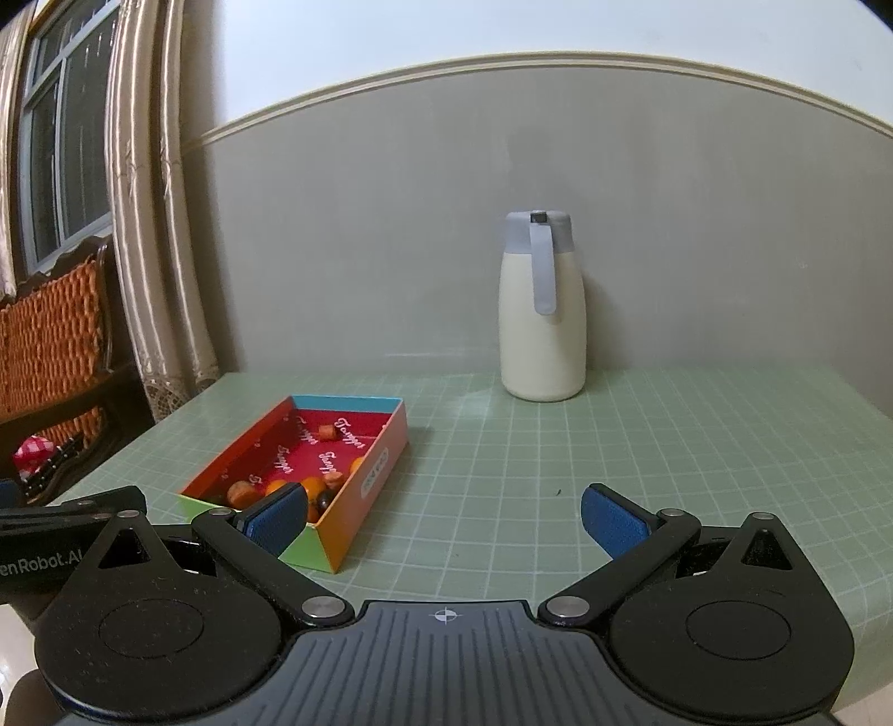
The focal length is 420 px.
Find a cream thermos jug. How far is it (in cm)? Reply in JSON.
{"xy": [541, 281], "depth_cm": 48.5}
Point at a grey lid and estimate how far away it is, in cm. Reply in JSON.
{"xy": [516, 220], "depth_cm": 52.2}
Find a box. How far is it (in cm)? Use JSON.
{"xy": [280, 447], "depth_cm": 51.1}
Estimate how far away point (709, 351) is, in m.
0.64
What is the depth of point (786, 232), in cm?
52.5
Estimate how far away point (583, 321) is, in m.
0.57
